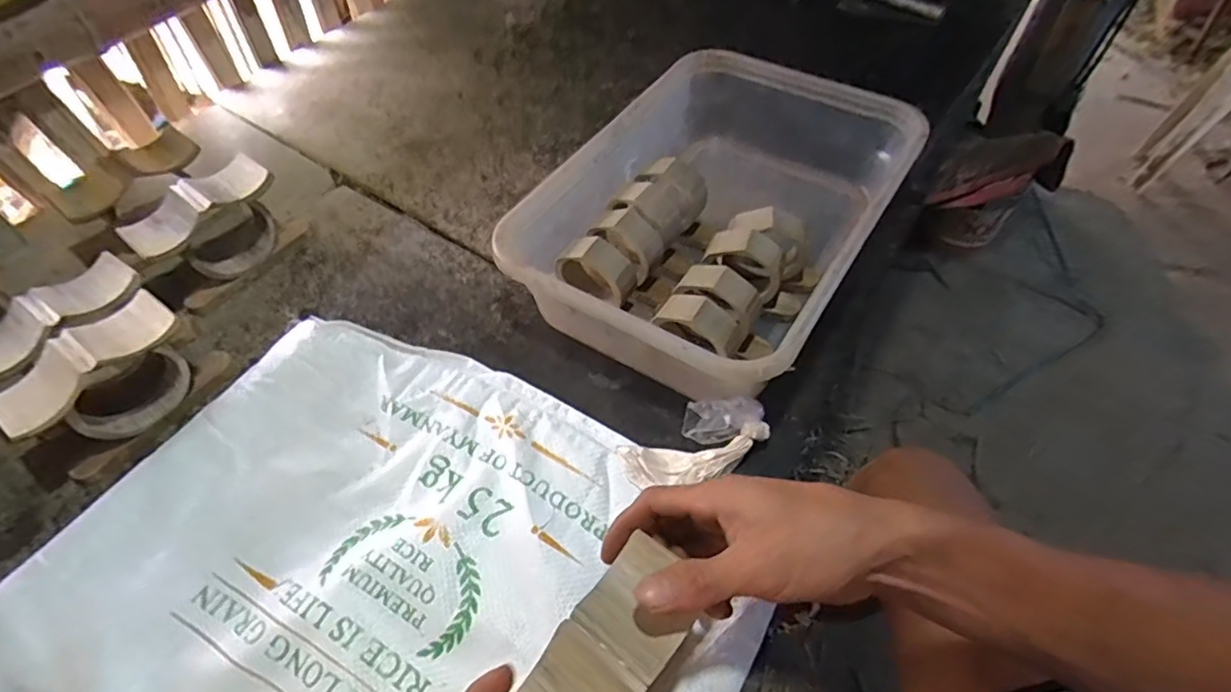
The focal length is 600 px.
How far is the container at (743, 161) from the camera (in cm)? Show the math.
Edges: (785, 66), (610, 358)
True span: about 30.3 cm
Apparent span = sqrt((785 - 610)^2 + (358 - 66)^2) = 340 px
Distance from the camera = focal length * true span / apparent span = 600 * 30.3 / 340 = 53.5 cm
